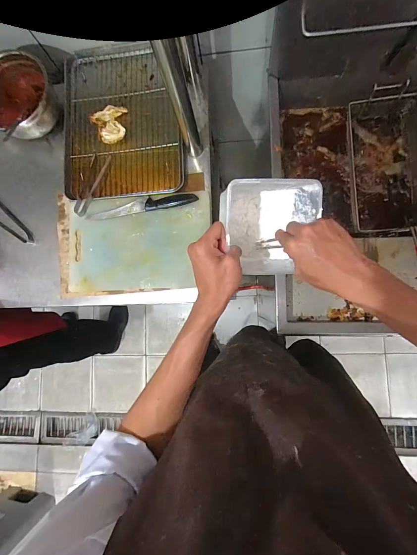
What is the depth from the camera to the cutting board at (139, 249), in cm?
67.7
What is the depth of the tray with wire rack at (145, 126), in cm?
70.7
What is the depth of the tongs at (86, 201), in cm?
68.7
